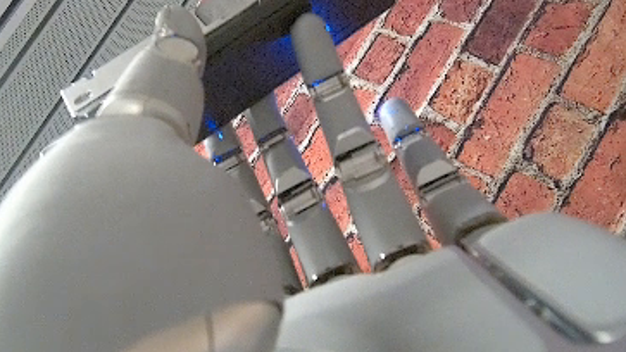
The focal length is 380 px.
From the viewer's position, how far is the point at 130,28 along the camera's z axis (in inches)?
53.64

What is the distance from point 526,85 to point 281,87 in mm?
367

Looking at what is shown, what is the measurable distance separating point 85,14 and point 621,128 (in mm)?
1410

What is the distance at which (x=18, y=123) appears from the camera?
3.874ft

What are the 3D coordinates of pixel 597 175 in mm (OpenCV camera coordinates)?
(346, -1, 524)

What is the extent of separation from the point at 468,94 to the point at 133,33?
1261 millimetres

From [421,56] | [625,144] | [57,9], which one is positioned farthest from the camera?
[57,9]

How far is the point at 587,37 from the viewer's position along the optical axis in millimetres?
579

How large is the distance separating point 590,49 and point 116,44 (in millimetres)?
1374

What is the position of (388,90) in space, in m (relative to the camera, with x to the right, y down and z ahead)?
(0.114, -0.123, 0.624)

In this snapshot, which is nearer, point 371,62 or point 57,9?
point 371,62

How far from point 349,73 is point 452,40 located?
0.525 ft

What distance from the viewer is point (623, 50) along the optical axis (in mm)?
563

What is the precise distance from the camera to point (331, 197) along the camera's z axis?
0.591m

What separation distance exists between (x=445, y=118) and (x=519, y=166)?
0.112 meters

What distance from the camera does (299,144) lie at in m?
0.635

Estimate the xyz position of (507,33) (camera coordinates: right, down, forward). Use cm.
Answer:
(28.0, -19.2, 60.6)

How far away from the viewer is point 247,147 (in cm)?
65.6

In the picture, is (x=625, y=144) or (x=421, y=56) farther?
(x=421, y=56)

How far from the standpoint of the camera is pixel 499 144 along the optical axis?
560mm

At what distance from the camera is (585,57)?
0.571 metres

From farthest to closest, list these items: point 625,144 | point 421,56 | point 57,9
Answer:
point 57,9, point 421,56, point 625,144
